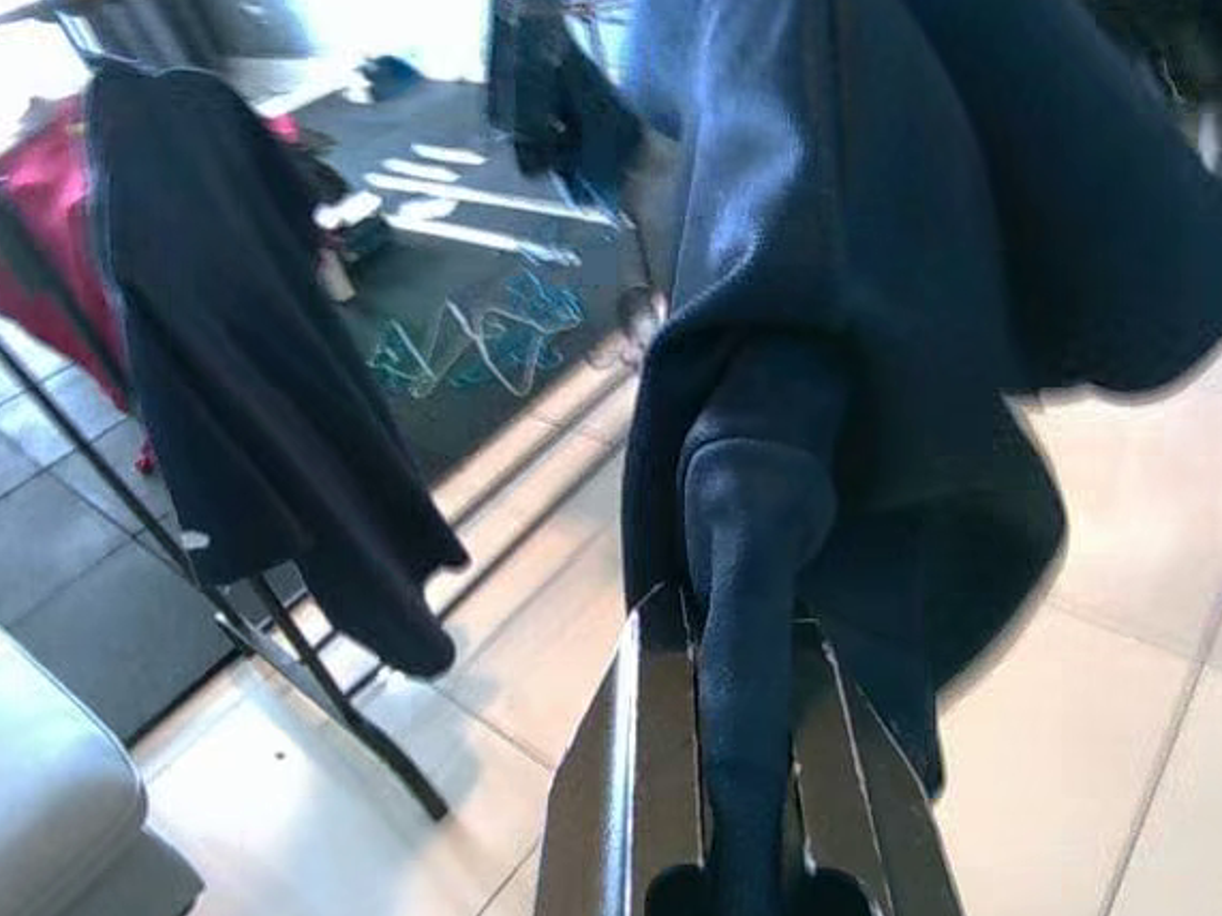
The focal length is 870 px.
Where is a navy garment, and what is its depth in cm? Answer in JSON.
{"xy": [287, 463], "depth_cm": 84.0}
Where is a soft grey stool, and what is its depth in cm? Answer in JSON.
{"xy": [78, 891], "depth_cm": 74.3}
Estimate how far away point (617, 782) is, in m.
0.069
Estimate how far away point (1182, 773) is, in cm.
95.1
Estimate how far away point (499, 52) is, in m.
1.008
